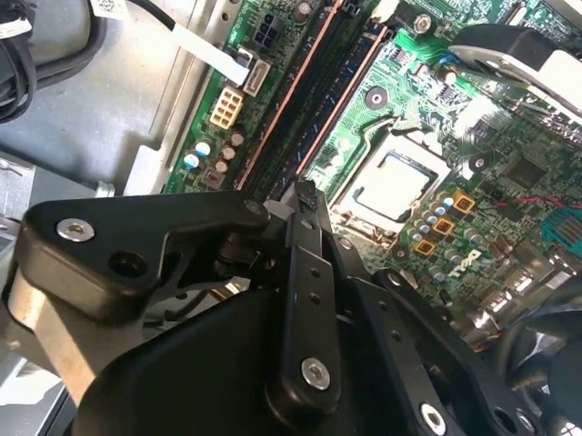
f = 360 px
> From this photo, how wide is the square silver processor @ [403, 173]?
I'd estimate 5.6 centimetres.
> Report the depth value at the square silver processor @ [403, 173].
It's roughly 20.7 centimetres from the lens.
